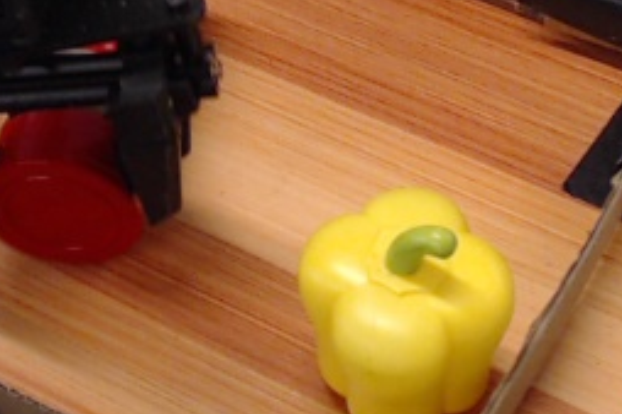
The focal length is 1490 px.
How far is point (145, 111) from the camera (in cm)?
35.2
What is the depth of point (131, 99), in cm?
35.1
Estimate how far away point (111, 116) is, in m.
0.354
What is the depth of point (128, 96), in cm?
35.1
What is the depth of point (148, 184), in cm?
37.3
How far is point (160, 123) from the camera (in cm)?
35.5
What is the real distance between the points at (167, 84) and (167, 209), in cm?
4.1
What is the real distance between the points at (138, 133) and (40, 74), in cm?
2.9
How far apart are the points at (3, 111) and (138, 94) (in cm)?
4.1
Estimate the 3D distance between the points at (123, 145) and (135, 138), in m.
0.004
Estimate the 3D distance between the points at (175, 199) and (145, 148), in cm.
2.3
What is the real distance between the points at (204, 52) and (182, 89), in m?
0.010
